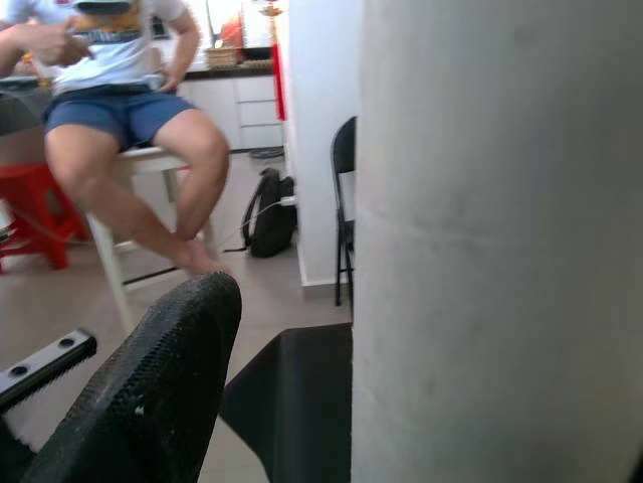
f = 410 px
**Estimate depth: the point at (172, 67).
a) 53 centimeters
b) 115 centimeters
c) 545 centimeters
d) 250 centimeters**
b

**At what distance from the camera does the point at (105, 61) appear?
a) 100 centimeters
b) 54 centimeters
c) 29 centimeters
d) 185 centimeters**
a

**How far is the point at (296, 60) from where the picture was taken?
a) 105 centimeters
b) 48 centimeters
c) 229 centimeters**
a

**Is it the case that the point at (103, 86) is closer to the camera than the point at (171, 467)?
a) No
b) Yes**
a

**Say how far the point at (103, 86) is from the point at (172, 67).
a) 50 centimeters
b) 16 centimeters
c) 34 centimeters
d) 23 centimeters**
d

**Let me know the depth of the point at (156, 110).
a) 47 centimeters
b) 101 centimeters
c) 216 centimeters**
b

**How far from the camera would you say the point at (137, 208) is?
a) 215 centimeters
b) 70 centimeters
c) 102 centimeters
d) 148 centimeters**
c

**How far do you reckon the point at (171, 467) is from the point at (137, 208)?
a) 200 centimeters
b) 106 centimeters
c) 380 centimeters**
b

